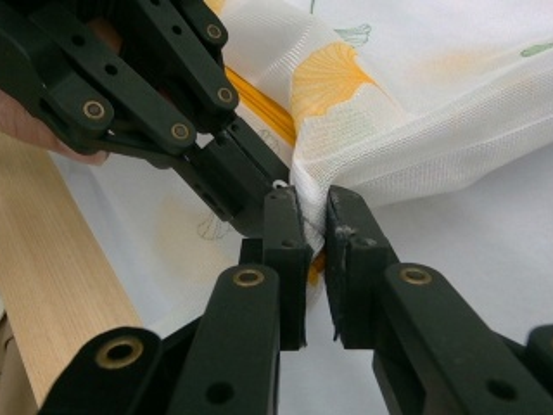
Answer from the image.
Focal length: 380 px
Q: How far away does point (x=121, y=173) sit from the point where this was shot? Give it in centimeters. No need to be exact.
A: About 22cm
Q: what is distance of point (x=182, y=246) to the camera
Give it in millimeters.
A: About 185mm
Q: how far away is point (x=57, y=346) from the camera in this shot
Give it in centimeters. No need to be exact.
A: About 19cm
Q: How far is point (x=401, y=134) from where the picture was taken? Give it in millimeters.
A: About 108mm
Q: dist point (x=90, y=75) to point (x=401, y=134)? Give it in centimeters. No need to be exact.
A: About 9cm
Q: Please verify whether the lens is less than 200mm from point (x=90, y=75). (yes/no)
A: Yes
